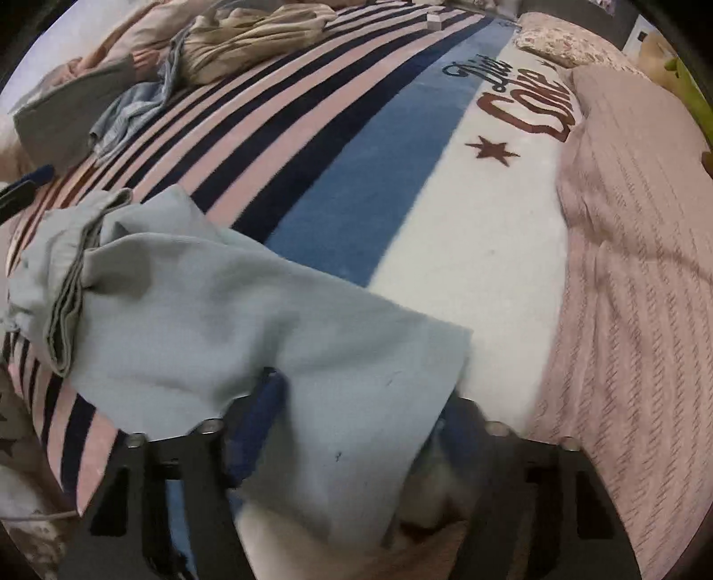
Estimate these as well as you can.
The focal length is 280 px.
Which is farther away in this picture, the point at (190, 320) or the point at (377, 528)? -> The point at (190, 320).
Say the depth of the point at (410, 236). -> 140 millimetres.
Distance of the point at (461, 128) from the lens? -> 171 millimetres.
Looking at this photo, what's the depth of the point at (410, 142)? -> 170 millimetres.
